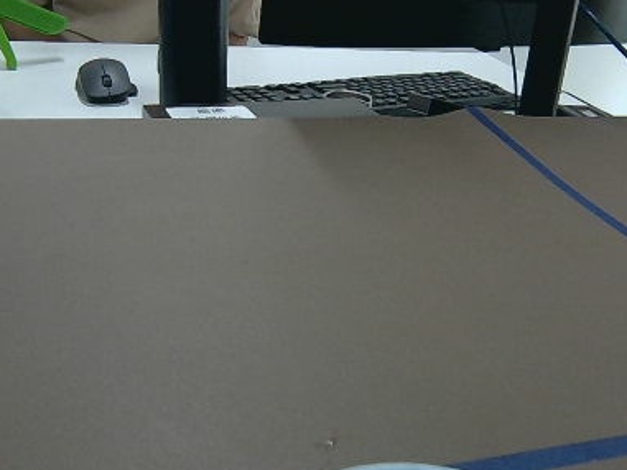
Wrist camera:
How far back from the lens is the surface at (109, 227) in millimeters? Roughly is fine.

424

what is distance of the surface at (384, 431) to the camera
In millimeters, please. Roughly is fine.

288

the surface at (580, 176) further from lens than the surface at (168, 257)

Yes.

Can you tell me which is farther away, the surface at (553, 209) or the surface at (530, 69)?

surface at (530, 69)

